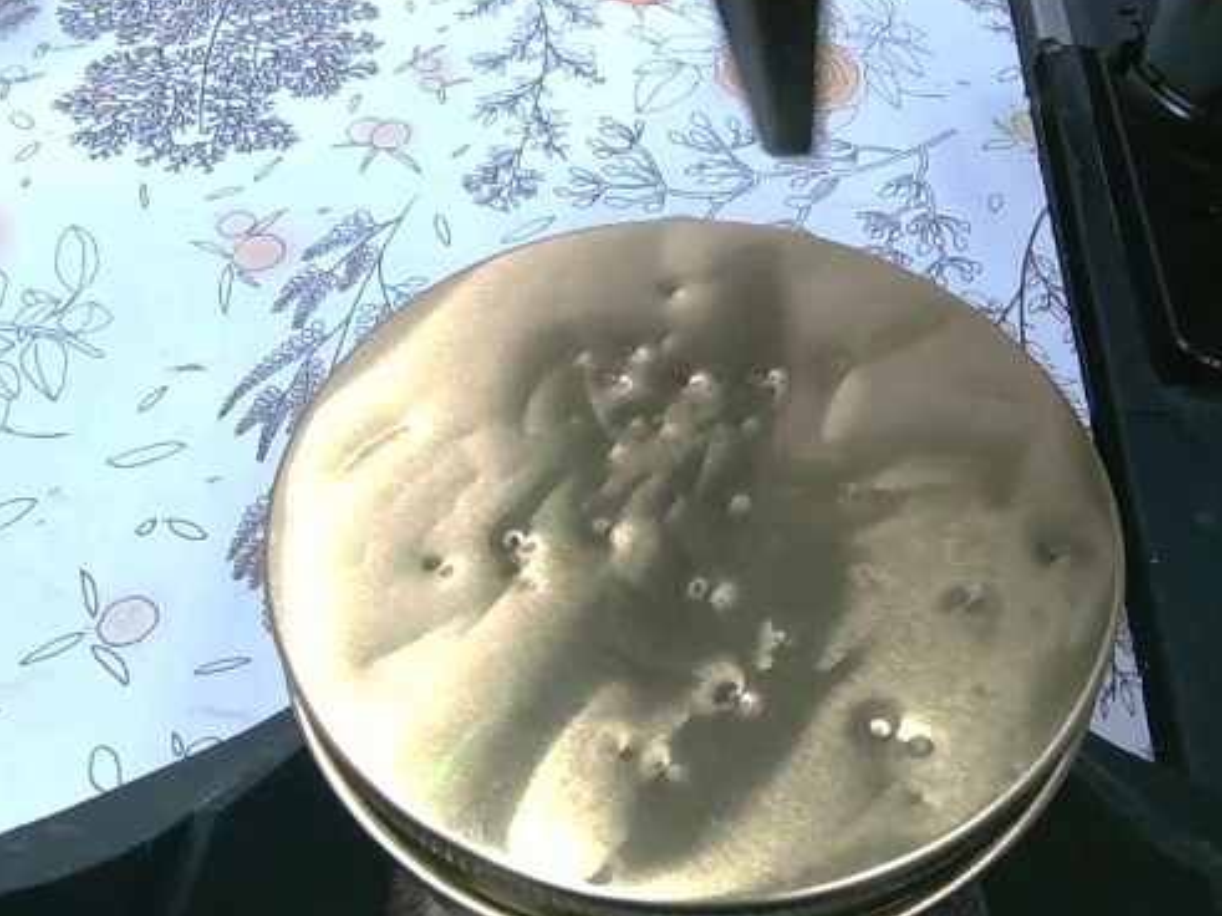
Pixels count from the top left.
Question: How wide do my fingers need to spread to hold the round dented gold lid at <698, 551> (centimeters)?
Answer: It measures about 7.9 cm.

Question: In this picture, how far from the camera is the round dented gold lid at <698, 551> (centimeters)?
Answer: Roughly 9.1 cm.

